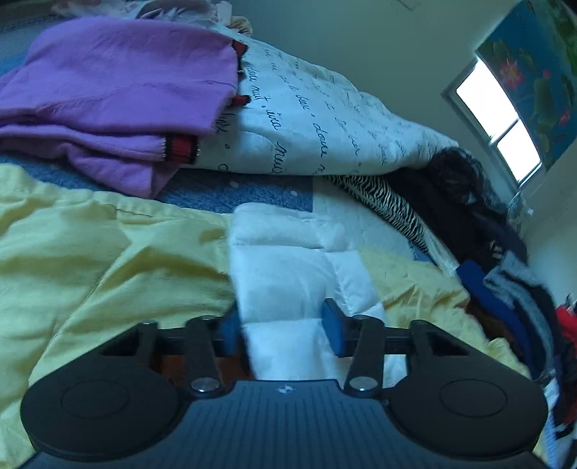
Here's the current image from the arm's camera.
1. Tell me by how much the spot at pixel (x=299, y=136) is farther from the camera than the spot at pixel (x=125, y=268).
The spot at pixel (x=299, y=136) is 181 millimeters farther back.
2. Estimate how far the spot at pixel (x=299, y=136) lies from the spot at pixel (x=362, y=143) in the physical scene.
I'd say 134 millimeters.
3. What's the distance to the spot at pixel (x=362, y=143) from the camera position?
Roughly 384 millimeters from the viewpoint.
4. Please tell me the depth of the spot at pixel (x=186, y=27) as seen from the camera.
Roughly 267 millimeters.
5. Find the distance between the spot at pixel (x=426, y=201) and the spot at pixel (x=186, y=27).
512 millimeters
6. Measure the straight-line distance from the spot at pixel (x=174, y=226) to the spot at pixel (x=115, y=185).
I'd say 69 millimeters.
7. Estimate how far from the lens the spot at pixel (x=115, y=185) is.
Close to 168 millimeters.
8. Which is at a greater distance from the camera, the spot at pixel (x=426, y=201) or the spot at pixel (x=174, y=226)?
The spot at pixel (x=426, y=201) is the farther one.
